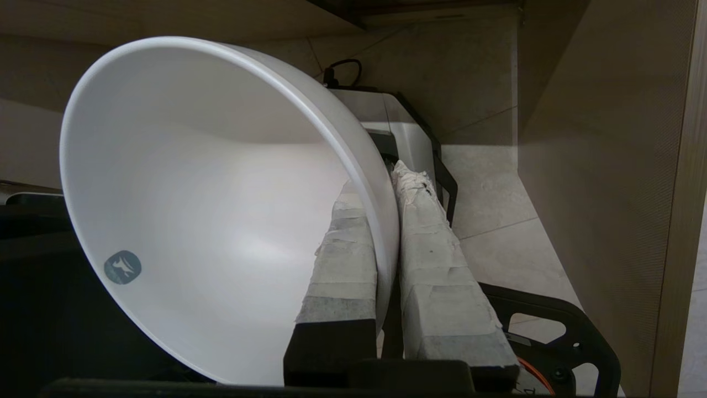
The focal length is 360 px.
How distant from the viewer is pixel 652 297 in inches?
10.26

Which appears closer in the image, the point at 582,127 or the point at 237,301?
the point at 237,301

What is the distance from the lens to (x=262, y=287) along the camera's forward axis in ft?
0.586

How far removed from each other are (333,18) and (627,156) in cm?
68.1

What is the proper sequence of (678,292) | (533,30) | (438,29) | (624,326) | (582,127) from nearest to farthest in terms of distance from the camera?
(678,292), (624,326), (582,127), (533,30), (438,29)

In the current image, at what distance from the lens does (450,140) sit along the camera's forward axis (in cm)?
107.0

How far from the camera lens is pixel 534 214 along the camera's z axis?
1.056 m

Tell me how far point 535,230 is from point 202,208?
42.76 inches

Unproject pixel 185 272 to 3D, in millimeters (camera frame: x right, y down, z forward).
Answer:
(-83, 35, 172)

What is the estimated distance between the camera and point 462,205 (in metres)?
1.110

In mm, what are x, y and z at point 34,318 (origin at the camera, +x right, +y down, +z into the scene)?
(-300, 110, 330)

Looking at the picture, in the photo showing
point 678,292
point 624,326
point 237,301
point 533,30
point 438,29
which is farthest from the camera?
point 438,29

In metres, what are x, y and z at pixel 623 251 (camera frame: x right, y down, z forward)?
(0.230, 0.044, 0.304)

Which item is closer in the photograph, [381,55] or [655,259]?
[655,259]

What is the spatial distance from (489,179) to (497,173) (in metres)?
0.029

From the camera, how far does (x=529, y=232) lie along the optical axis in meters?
1.076

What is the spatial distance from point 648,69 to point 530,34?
53.2 centimetres

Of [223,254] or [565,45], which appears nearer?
[223,254]

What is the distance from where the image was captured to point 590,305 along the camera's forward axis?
1.287 ft

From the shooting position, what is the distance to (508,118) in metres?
1.006

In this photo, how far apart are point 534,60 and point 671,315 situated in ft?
1.807

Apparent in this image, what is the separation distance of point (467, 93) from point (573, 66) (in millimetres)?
628

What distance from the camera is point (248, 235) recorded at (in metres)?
0.181
